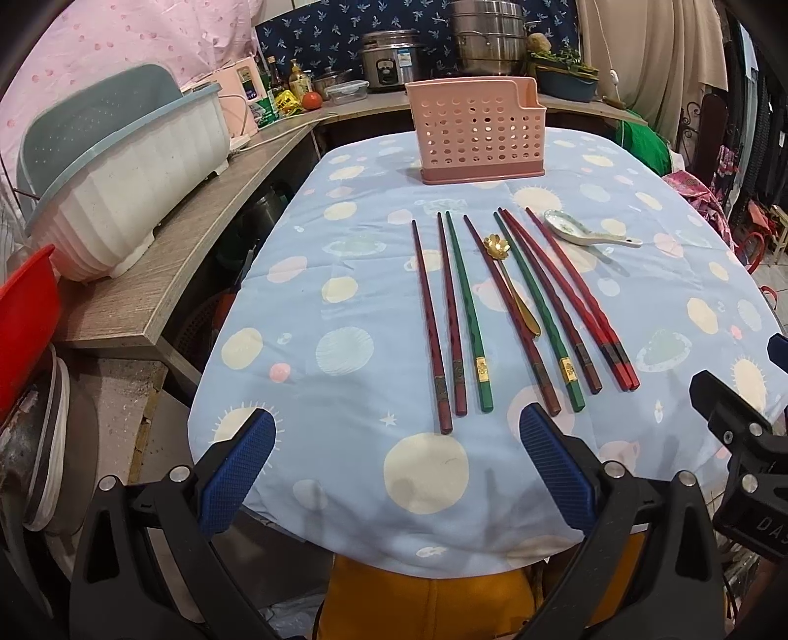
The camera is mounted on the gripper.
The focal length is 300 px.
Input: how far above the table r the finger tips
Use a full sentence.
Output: To bring its tips level with the table, the hand must descend 6.9cm.
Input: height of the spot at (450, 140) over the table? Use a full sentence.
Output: Relative to the table, the height of the spot at (450, 140) is 6.3cm.
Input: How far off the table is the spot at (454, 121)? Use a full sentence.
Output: Measured up from the table, the spot at (454, 121) is at 8.9cm.
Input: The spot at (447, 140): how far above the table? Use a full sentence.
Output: Relative to the table, the height of the spot at (447, 140) is 6.2cm.
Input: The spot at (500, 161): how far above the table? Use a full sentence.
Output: Relative to the table, the height of the spot at (500, 161) is 2.6cm.
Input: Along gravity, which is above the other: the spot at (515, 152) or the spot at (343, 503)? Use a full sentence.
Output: The one that's higher is the spot at (515, 152).
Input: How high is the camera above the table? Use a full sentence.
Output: The camera is 19.0cm above the table.
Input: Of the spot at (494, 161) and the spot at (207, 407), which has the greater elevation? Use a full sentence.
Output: Of the spot at (494, 161) and the spot at (207, 407), the spot at (494, 161) is higher.
